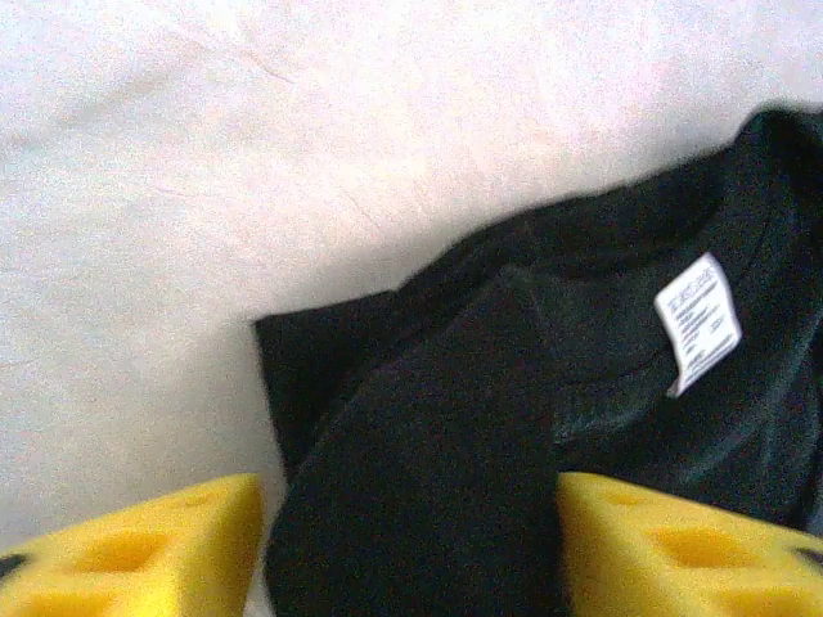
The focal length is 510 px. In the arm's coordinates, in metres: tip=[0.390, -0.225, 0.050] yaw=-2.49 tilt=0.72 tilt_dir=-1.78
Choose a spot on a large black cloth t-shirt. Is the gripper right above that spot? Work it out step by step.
Large black cloth t-shirt: at (426, 424)
Going straight down, the gripper lands at: (408, 501)
Gap right in the image ≈ -0.004 m
Gap up in the image ≈ 0.017 m
Image right, in the arm's axes = (cos(yaw), sin(yaw)) = (cos(-2.49), sin(-2.49)) = (-0.795, -0.606)
Image up, in the arm's axes = (-sin(yaw), cos(yaw)) = (0.606, -0.795)
Move = gap right × image right + gap up × image up = -0.004 × (-0.795, -0.606) + 0.017 × (0.606, -0.795) = (0.013, -0.011) m
Goal = tip + move = (0.390, -0.225) + (0.013, -0.011) = (0.403, -0.236) m
Length of the move = √(0.013² + (-0.011)²) = 0.017 m
Lined up (within 0.02 m)? 0.017 < 0.02, so yes
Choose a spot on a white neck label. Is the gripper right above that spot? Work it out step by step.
White neck label: at (698, 321)
Going straight down, the gripper lands at: (408, 501)
Gap right in the image ≈ 0.076 m
Gap up in the image ≈ 0.032 m
Image right, in the arm's axes = (cos(yaw), sin(yaw)) = (cos(-2.49), sin(-2.49)) = (-0.795, -0.606)
Image up, in the arm's axes = (-sin(yaw), cos(yaw)) = (0.606, -0.795)
Move = gap right × image right + gap up × image up = 0.076 × (-0.795, -0.606) + 0.032 × (0.606, -0.795) = (-0.041, -0.071) m
Goal = tip + move = (0.390, -0.225) + (-0.041, -0.071) = (0.349, -0.296) m
Length of the move = √((-0.041)² + (-0.071)²) = 0.082 m
Lined up (within 0.02 m)? 0.082 ≥ 0.02, so no
